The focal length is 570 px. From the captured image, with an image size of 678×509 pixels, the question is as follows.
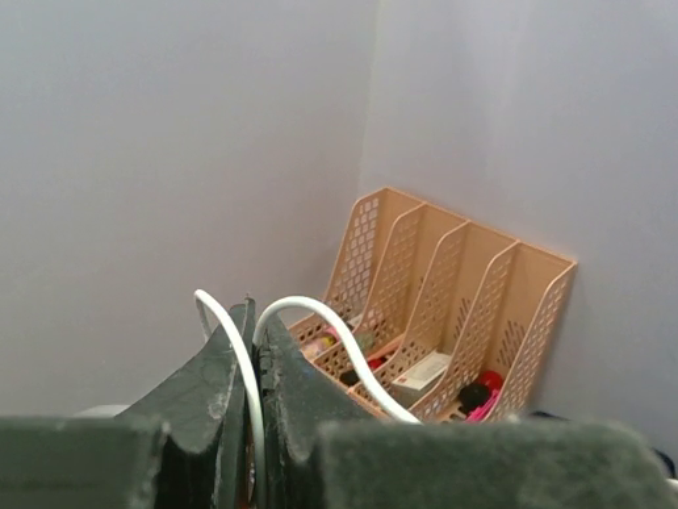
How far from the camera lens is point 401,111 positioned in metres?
0.934

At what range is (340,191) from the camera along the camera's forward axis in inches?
41.23

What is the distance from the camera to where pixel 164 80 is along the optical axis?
2.255 ft

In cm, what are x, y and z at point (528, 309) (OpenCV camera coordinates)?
(27.7, 8.1, 88.6)

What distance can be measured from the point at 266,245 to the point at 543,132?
1.464 feet

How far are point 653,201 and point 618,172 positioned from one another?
0.052m

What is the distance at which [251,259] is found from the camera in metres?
0.934

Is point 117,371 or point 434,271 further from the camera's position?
point 434,271

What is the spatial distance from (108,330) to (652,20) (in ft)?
2.515

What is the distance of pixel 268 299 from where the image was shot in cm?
100.6

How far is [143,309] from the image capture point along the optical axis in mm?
800

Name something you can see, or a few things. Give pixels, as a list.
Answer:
- peach file rack (446, 328)
- white cable (247, 367)

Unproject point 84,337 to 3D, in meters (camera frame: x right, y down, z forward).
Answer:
(-0.346, 0.113, 0.737)

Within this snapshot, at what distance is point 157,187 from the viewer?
2.422 feet

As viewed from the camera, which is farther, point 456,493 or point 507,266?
point 507,266

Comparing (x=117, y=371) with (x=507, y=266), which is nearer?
(x=117, y=371)

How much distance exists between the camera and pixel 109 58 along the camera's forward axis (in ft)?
2.040

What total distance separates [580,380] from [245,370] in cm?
89.1
